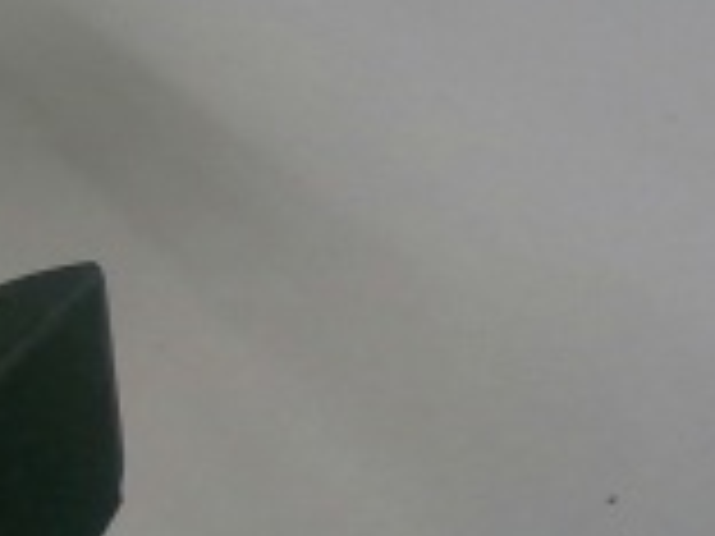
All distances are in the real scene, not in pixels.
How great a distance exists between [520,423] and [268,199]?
8.3cm

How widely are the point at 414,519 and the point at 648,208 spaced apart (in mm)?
92

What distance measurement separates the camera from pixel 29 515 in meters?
0.077

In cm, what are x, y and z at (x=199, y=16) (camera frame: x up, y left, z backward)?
(7.2, 4.4, -28.6)

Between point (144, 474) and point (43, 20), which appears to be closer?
point (144, 474)

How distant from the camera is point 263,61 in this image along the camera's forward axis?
0.268 meters

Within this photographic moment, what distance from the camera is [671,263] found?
0.672 ft

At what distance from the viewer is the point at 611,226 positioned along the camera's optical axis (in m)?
0.214

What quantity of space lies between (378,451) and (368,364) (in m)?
0.020

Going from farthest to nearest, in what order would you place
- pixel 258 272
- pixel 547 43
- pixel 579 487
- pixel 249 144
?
pixel 547 43 → pixel 249 144 → pixel 258 272 → pixel 579 487

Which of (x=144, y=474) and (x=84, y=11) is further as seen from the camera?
(x=84, y=11)

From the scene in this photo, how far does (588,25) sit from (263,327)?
0.435 ft

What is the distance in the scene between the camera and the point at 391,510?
6.73 inches

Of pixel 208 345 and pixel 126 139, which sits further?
pixel 126 139

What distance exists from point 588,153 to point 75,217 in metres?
0.119

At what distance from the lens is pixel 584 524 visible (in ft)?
0.543

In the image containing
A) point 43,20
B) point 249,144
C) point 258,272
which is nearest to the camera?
point 258,272

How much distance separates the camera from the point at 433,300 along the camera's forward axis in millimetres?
204

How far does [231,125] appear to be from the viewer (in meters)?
0.250

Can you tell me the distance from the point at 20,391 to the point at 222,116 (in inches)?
7.30

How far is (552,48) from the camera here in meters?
0.263

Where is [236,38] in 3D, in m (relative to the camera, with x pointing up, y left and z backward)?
(0.063, 0.033, -0.277)

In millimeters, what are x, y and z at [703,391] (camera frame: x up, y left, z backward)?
(-23, -65, -182)
